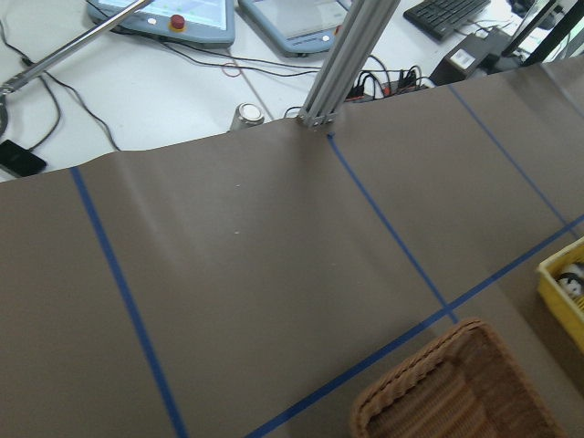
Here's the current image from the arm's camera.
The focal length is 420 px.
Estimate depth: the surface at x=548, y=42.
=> Estimated at 1199mm.
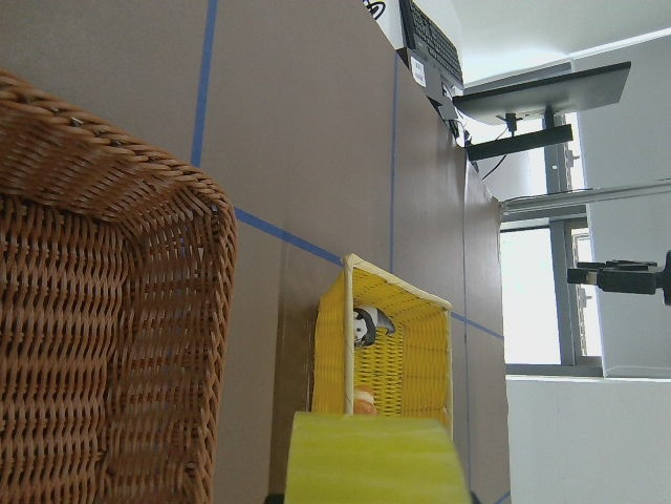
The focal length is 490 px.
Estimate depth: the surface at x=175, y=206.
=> Estimated at 305mm.
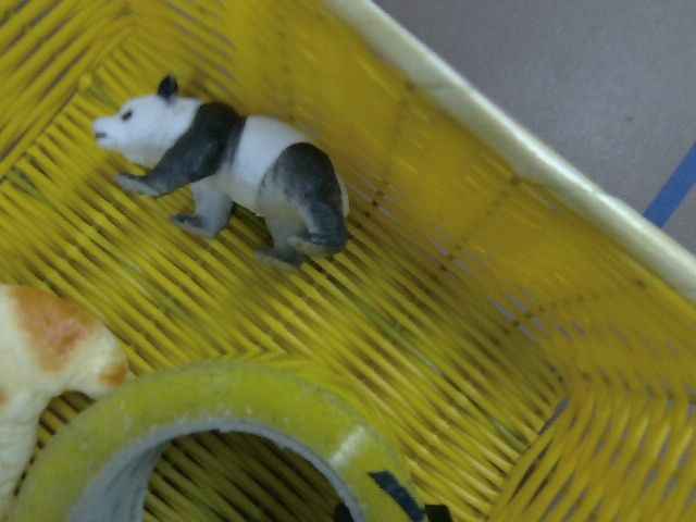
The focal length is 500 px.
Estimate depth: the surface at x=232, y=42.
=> Estimated at 174mm.
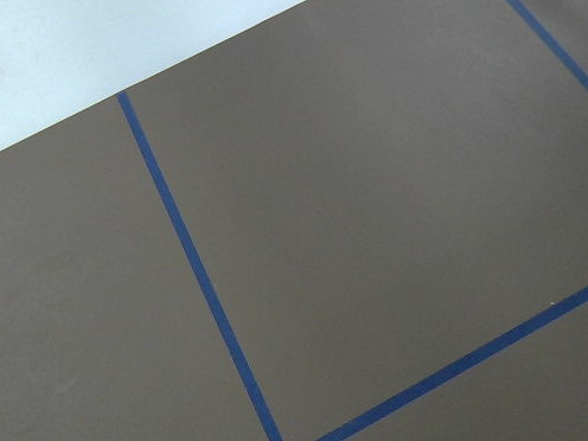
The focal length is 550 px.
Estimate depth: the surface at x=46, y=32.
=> Estimated at 777mm.
